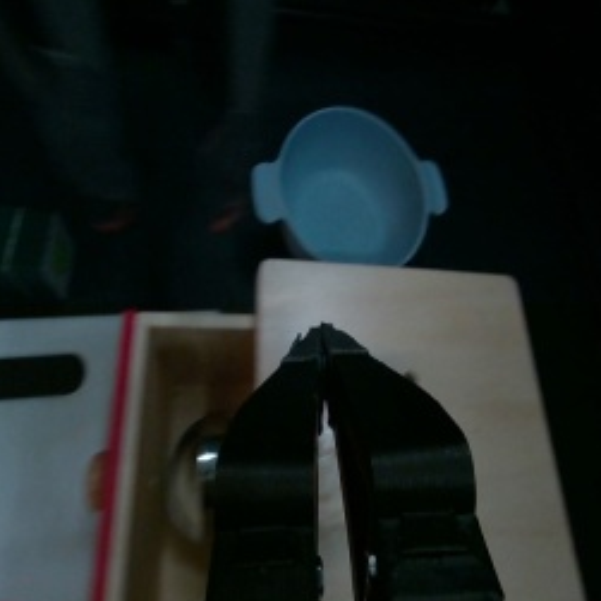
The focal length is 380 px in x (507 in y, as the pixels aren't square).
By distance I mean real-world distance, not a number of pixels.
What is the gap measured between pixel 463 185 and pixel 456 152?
0.034m

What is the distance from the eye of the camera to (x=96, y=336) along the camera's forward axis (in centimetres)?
26.7

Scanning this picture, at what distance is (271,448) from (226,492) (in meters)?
0.010

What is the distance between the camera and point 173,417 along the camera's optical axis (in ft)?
0.844

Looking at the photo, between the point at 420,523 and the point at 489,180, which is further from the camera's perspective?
the point at 489,180

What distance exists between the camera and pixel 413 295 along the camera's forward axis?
0.192 metres

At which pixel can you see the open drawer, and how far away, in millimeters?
(173, 403), 260 millimeters

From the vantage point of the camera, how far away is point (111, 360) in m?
0.264

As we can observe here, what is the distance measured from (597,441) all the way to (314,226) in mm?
281

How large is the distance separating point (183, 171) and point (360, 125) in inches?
6.10

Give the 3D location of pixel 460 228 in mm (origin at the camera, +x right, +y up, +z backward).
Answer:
(156, 52, -363)

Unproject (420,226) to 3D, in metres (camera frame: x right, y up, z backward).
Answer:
(0.094, 0.044, -0.295)

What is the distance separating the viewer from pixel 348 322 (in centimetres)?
18.2

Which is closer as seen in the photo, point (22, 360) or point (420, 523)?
point (420, 523)

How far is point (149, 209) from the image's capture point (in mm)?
306

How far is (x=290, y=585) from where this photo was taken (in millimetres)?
64

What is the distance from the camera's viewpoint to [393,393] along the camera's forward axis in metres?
0.091
